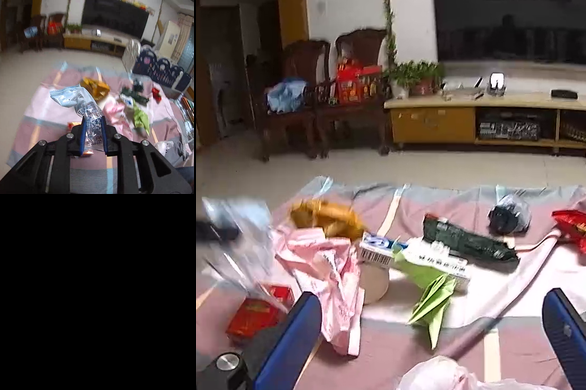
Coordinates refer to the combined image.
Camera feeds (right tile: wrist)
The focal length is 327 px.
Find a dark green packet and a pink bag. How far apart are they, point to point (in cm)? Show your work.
Dark green packet: pixel (471, 243), depth: about 43.4 cm
Pink bag: pixel (328, 272), depth: about 32.8 cm
Offset in the image plane: about 16.2 cm
Depth offset = 43.4 - 32.8 = 10.6 cm
Straight-line distance = sqrt(offset in the image plane^2 + depth offset^2) = sqrt(16.2^2 + 10.6^2) = 19.4 cm
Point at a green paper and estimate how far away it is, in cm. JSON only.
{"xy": [434, 299], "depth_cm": 33.7}
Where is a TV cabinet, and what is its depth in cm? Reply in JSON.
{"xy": [482, 119], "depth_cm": 223.7}
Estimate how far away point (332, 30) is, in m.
2.595
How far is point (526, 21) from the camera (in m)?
2.138
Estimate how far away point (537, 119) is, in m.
2.157
